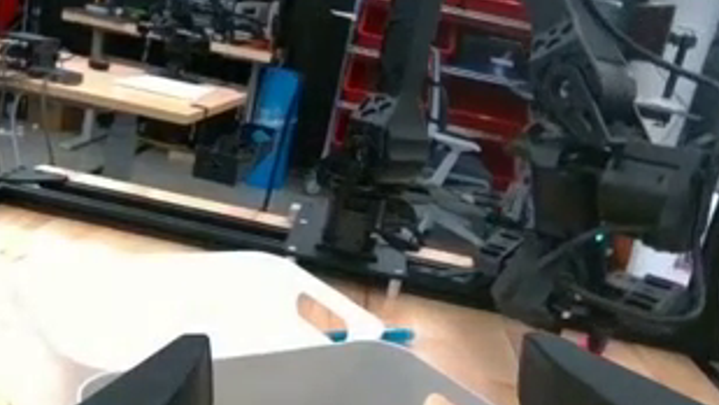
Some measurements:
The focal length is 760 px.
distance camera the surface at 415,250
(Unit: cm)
81.6 centimeters
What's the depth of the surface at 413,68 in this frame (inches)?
28.8 inches
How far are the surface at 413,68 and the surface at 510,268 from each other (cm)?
21.5 centimeters
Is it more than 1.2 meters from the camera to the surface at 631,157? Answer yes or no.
no
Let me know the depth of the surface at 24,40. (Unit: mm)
2018 millimeters
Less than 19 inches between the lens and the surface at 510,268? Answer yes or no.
no
